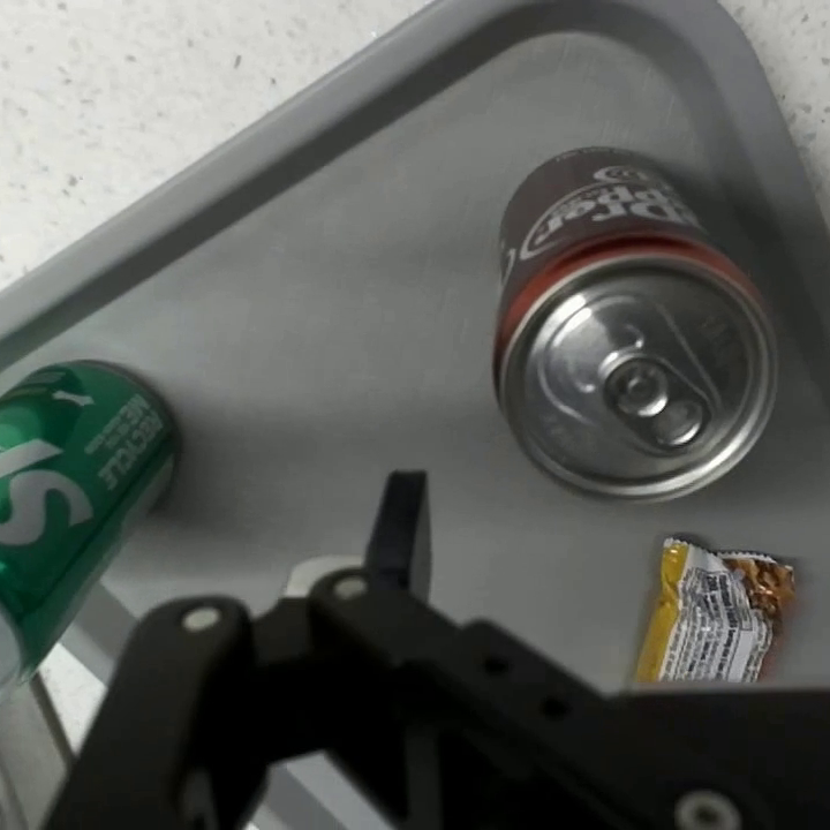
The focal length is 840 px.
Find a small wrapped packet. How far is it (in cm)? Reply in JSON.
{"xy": [719, 618], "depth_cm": 29.3}
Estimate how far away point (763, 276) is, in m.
0.260
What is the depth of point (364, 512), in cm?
30.5
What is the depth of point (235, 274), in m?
0.265
